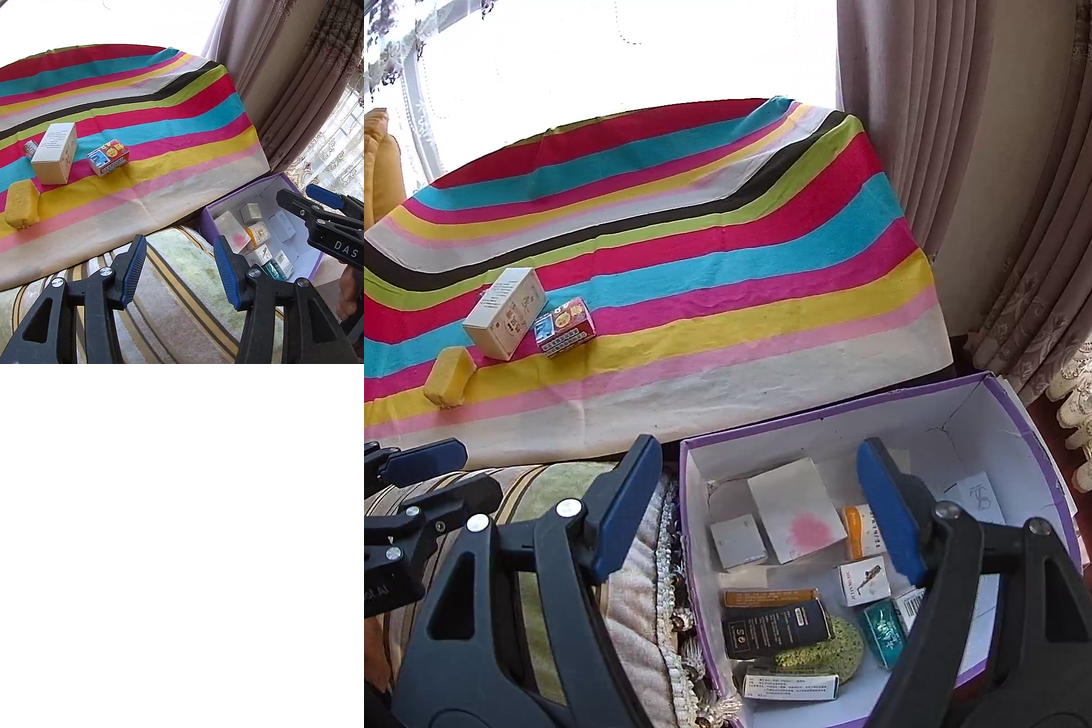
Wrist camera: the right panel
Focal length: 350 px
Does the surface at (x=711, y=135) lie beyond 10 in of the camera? Yes
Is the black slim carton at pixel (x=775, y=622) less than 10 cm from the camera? No
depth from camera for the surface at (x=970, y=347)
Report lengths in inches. Somewhere near 36.6 in.
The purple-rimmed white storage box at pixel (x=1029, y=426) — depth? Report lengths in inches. 8.7 in or so.
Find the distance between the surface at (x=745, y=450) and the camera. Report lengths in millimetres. Roughly 281 mm.
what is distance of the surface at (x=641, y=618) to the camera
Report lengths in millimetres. Looks like 142 mm.
